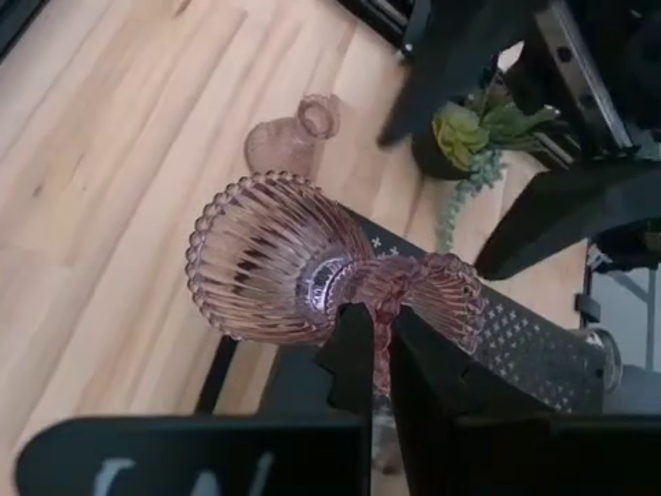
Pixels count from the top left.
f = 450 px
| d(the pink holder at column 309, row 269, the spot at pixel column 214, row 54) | 37cm |
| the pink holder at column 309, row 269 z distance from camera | 14cm |
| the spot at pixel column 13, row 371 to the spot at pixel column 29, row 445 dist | 34cm |
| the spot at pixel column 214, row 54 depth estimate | 43cm |
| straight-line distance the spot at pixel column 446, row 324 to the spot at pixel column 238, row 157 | 34cm |
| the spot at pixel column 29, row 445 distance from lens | 4cm |
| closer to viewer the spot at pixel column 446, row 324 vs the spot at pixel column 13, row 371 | the spot at pixel column 446, row 324 |
